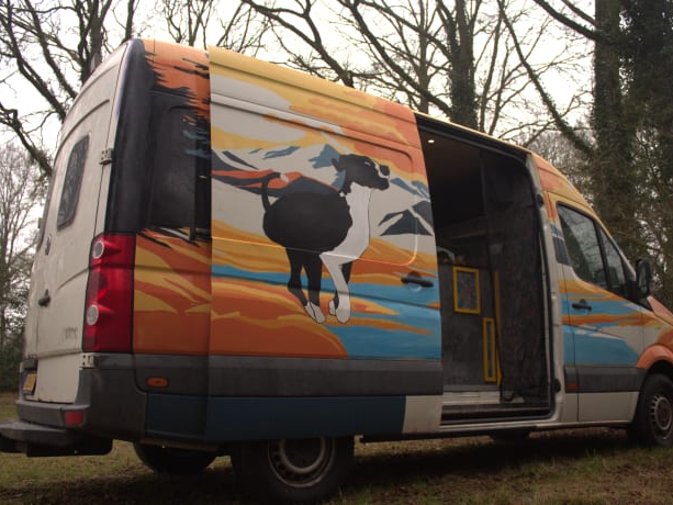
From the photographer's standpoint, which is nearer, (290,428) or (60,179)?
(290,428)

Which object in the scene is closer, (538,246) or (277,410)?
(277,410)

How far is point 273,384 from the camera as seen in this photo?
3.88 meters

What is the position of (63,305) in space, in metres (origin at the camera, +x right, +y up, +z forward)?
(-1.56, -0.30, 3.98)

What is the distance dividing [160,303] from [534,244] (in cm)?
366

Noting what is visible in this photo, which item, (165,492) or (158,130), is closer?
(158,130)

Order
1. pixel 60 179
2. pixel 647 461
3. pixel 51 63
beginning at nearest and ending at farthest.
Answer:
pixel 60 179, pixel 647 461, pixel 51 63

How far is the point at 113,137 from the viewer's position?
3.82m

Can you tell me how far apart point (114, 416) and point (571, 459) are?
413cm

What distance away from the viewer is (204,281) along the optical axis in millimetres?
3791

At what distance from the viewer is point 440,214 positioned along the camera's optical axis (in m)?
7.25

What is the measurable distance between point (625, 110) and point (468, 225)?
9.56 metres

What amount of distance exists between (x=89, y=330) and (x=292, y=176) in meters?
1.46

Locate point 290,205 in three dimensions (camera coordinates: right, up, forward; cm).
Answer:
(-28, 28, 414)

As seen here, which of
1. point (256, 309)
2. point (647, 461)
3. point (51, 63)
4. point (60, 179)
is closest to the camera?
point (256, 309)

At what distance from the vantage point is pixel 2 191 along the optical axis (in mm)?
28289

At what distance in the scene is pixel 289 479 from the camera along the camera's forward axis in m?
4.08

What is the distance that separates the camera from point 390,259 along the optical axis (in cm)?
451

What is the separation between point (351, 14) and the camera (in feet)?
59.6

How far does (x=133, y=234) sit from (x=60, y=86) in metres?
15.1

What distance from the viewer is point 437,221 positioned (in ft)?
23.9

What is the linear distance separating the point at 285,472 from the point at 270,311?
99 centimetres

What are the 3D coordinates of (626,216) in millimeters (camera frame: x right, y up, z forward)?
(5539, 682, 12885)
